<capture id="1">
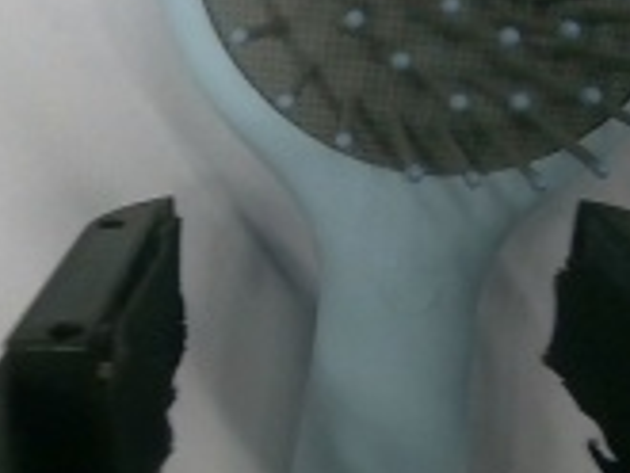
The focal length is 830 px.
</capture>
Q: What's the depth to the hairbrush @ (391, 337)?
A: approx. 3.6 in
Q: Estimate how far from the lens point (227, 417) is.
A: approx. 4.9 in
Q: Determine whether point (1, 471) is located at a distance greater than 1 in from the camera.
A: yes
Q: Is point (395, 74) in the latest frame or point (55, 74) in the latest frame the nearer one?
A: point (395, 74) in the latest frame
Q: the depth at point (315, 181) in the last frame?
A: approx. 3.6 in
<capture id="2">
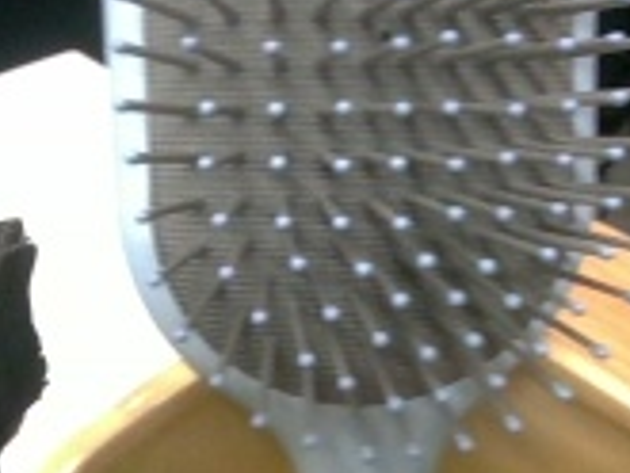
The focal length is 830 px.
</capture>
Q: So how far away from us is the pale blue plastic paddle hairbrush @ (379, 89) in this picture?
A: approx. 3.7 in
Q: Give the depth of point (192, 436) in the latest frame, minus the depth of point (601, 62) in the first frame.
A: 1.7 in
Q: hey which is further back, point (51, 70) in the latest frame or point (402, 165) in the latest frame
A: point (51, 70) in the latest frame
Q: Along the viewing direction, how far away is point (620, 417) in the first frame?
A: approx. 3.3 in
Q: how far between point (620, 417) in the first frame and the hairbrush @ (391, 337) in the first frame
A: approx. 1.0 in
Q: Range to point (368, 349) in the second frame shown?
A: approx. 3.8 in
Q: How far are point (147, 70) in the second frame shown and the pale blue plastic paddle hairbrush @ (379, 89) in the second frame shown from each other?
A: approx. 1.0 in
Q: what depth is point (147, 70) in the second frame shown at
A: approx. 3.6 in
